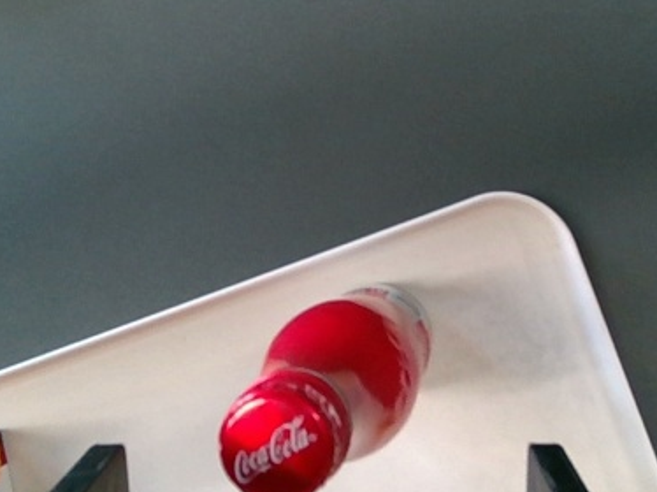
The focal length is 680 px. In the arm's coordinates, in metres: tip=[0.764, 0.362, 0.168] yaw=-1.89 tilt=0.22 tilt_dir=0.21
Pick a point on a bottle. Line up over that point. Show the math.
Bottle: at (329, 397)
Spot straight below the gripper: (320, 456)
Offset right in the image ≈ 0.001 m
Offset up in the image ≈ 0.012 m
Image right, in the arm's axes = (cos(yaw), sin(yaw)) = (cos(-1.89), sin(-1.89)) = (-0.314, -0.949)
Image up, in the arm's axes = (-sin(yaw), cos(yaw)) = (0.949, -0.314)
Move = offset right × image right + offset up × image up = 0.001 × (-0.314, -0.949) + 0.012 × (0.949, -0.314) = (0.011, -0.005) m
Target = tip + move = (0.764, 0.362) + (0.011, -0.005) = (0.775, 0.357) m
Distance to move = √(0.011² + (-0.005)²) = 0.012 m
Lined up before the move (within 0.02 m)? 0.012 < 0.02, so yes
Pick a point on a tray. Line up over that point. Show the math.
Tray: at (548, 331)
Spot straight below the gripper: (320, 456)
Offset right in the image ≈ 0.076 m
Offset up in the image ≈ 0.012 m
Image right, in the arm's axes = (cos(yaw), sin(yaw)) = (cos(-1.89), sin(-1.89)) = (-0.314, -0.949)
Image up, in the arm's axes = (-sin(yaw), cos(yaw)) = (0.949, -0.314)
Move = offset right × image right + offset up × image up = 0.076 × (-0.314, -0.949) + 0.012 × (0.949, -0.314) = (-0.012, -0.076) m
Target = tip + move = (0.764, 0.362) + (-0.012, -0.076) = (0.752, 0.286) m
Distance to move = √((-0.012)² + (-0.076)²) = 0.077 m
Lined up before the move (within 0.02 m)? 0.077 ≥ 0.02, so no
